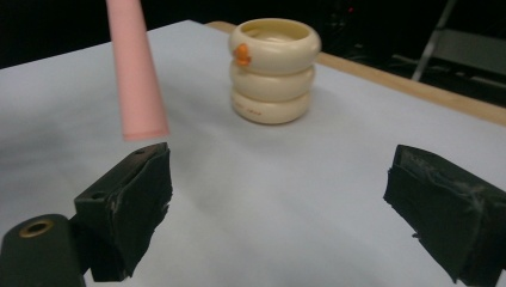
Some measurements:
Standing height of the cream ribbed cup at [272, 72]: 4 inches.
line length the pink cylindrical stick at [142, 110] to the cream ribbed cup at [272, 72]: 6 inches.
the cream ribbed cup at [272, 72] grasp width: 4 inches.
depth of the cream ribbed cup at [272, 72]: 10 inches.
